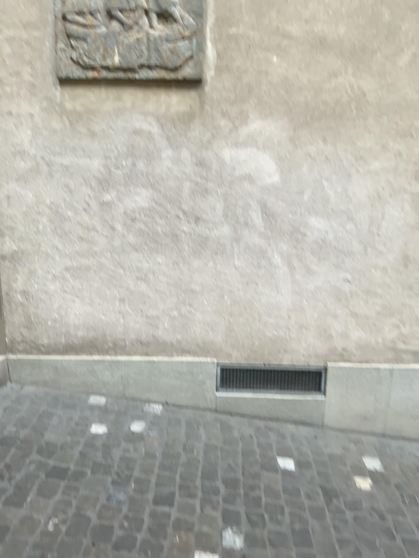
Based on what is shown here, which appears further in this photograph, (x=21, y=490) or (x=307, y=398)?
(x=307, y=398)

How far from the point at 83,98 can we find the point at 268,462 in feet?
7.40

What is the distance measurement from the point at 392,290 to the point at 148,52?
6.17 ft

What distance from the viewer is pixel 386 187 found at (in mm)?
2559

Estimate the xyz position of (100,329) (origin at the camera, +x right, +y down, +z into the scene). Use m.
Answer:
(-0.66, 0.34, 2.80)

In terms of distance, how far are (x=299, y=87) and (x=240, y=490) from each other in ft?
6.94

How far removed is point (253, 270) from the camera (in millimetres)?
2688

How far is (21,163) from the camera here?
2609 millimetres

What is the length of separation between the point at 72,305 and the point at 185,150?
44.6 inches

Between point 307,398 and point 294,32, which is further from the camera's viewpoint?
point 307,398

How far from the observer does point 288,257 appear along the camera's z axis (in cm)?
266

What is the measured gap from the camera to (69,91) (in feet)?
8.25

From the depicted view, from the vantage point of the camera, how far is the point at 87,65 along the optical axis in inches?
96.9

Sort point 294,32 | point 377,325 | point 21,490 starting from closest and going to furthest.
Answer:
1. point 21,490
2. point 294,32
3. point 377,325

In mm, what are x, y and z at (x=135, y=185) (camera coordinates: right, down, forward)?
(-414, -495, 2613)

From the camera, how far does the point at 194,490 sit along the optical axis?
2268 millimetres

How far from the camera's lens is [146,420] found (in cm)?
278

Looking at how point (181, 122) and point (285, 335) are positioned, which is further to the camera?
point (285, 335)

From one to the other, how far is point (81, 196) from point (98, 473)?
1484mm

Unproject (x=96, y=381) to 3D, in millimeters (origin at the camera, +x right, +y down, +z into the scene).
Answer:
(-698, 674, 2867)

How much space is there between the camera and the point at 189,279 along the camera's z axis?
271cm

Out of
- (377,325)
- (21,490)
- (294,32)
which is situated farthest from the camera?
(377,325)

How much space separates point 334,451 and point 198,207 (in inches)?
65.4
